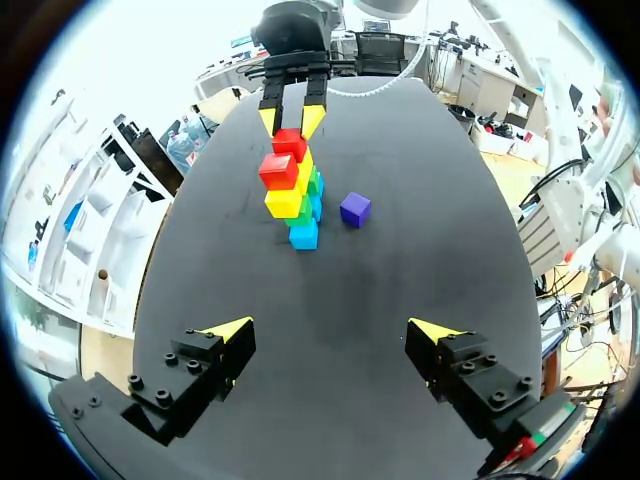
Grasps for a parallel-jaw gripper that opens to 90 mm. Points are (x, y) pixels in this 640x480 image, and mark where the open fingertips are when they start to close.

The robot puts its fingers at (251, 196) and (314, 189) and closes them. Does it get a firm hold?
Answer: Yes

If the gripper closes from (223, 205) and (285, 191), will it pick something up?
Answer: No

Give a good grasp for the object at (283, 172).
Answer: [[252, 174], [326, 160]]

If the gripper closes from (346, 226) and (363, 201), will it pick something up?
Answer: Yes

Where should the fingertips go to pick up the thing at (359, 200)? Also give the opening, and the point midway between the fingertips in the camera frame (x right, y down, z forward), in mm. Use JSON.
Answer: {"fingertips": [[345, 233], [367, 197]], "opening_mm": 69, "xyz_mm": [38, -42, 288]}

